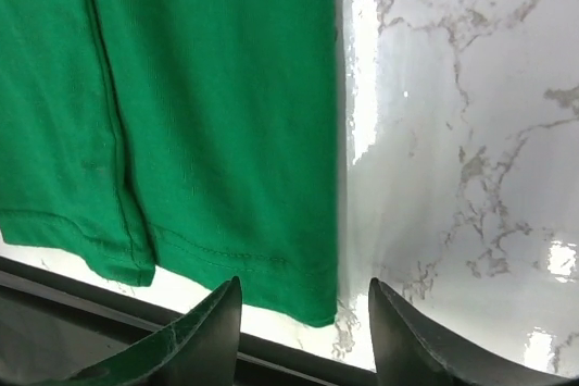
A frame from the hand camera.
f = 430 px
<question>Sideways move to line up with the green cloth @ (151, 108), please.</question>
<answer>Around 5.4 centimeters to the left.</answer>
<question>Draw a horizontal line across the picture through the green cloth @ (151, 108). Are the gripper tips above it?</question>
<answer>No.</answer>
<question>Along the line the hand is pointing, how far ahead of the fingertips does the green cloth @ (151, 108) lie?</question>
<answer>5.1 centimeters from the fingertips.</answer>
